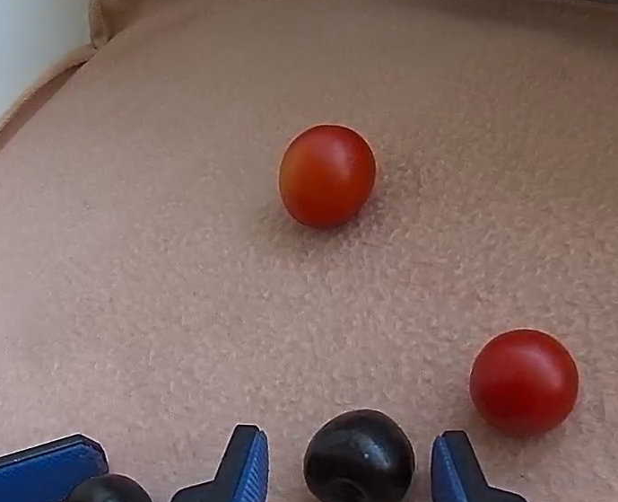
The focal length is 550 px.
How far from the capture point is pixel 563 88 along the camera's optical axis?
18.2cm

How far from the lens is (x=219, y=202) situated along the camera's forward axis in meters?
0.203

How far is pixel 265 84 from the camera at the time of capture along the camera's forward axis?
0.244 metres

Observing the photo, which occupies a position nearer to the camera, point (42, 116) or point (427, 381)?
point (427, 381)

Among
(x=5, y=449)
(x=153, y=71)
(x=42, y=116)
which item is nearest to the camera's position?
(x=5, y=449)

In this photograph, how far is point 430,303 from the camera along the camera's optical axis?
14.8 cm

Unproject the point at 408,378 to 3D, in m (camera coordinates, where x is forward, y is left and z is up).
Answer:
(0.136, -0.025, -0.032)

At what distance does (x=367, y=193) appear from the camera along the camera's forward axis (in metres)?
0.170

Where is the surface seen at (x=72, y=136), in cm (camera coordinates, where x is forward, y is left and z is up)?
(28.2, 13.1, 6.5)

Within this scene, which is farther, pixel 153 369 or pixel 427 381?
pixel 153 369

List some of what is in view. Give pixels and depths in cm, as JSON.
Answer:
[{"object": "dark plum-like fruit", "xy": [359, 458], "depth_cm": 11.1}, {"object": "peach fleece blanket", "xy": [520, 115], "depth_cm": 18.0}]

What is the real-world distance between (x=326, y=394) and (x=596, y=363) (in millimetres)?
70

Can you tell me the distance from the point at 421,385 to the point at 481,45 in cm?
15.0

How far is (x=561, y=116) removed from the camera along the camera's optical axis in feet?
0.571

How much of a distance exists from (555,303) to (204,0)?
28.2 cm

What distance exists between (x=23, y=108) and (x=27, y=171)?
0.079 metres

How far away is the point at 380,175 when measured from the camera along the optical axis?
18.4 centimetres

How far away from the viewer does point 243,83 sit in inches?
9.89
